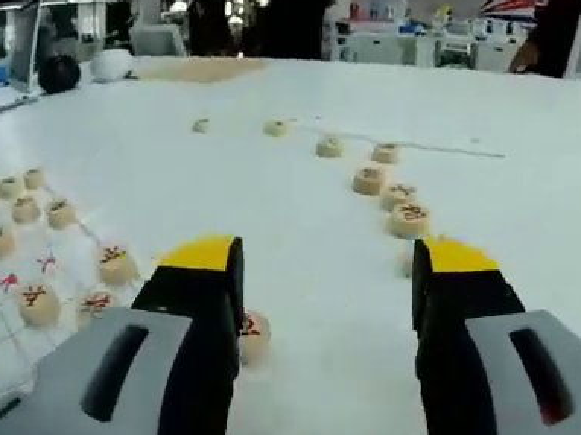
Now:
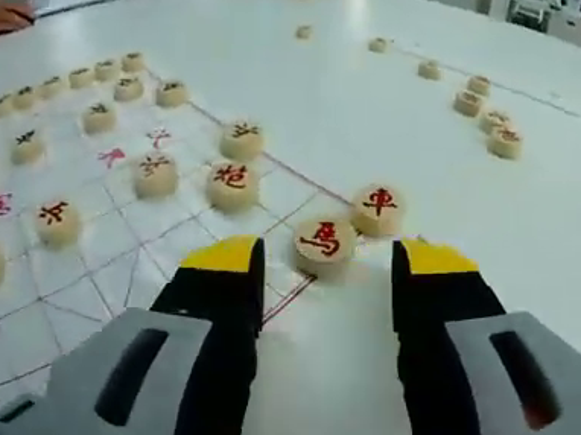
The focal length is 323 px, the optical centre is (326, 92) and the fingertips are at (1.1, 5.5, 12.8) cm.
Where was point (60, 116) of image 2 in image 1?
out of view
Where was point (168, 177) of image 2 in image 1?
[47, 306]
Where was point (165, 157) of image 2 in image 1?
[42, 287]
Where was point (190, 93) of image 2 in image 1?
[76, 212]
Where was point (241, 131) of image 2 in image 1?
[110, 255]
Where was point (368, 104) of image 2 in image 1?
[256, 201]
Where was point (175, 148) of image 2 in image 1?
[59, 273]
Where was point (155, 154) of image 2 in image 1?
[38, 282]
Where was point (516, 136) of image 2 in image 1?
[422, 211]
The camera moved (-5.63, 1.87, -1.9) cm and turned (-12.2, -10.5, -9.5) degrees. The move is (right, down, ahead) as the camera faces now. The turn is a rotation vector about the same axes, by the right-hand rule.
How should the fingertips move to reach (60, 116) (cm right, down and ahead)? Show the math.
Same point in image 1: out of view, so can't triangulate
Depth ≈ 19.6 cm
Right of the camera ≈ -21.7 cm
Down from the camera ≈ 2.0 cm
Offset = (right, down, depth) − fingertips = (-21.7, 2.0, 19.6) − (1.1, 5.5, 12.8) = (-22.8, -3.5, 6.8) cm
Would closing now pinch that exact spot? no
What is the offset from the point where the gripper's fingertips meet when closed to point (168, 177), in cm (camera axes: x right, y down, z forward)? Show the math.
Same point in image 1: (47, 306)
Lens distortion: too large to triangulate
Depth ≈ 15.2 cm
Right of the camera ≈ -8.4 cm
Down from the camera ≈ 4.5 cm
Offset = (right, down, depth) − fingertips = (-8.4, 4.5, 15.2) − (1.1, 5.5, 12.8) = (-9.5, -1.0, 2.4) cm
Would closing now pinch that exact spot? no
